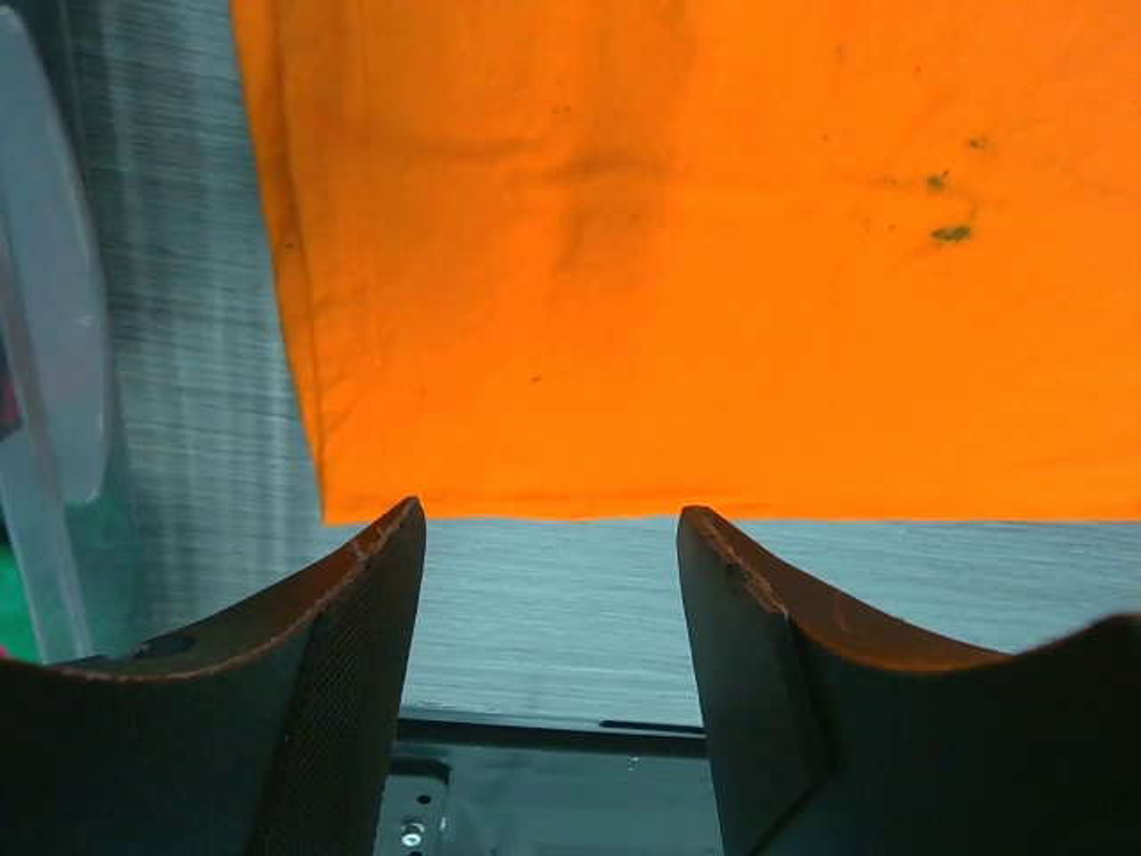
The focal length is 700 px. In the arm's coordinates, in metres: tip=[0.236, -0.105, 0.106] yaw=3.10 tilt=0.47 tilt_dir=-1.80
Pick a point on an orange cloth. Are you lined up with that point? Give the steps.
Orange cloth: at (619, 257)
Going straight down, the gripper lands at: (533, 371)
Gap right in the picture ≈ 0.028 m
Gap up in the picture ≈ 0.037 m
Picture right, in the arm's axes = (cos(yaw), sin(yaw)) = (cos(3.10), sin(3.10)) = (-0.999, 0.042)
Picture up, in the arm's axes = (-sin(yaw), cos(yaw)) = (-0.042, -0.999)
Move = gap right * picture right + gap up * picture up = 0.028 * (-0.999, 0.042) + 0.037 * (-0.042, -0.999) = (-0.030, -0.036) m
Target = tip + move = (0.236, -0.105) + (-0.030, -0.036) = (0.206, -0.141) m
Length of the move = sqrt((-0.030)^2 + (-0.036)^2) = 0.047 m
Lined up (within 0.02 m)? 0.047 >= 0.02, so no
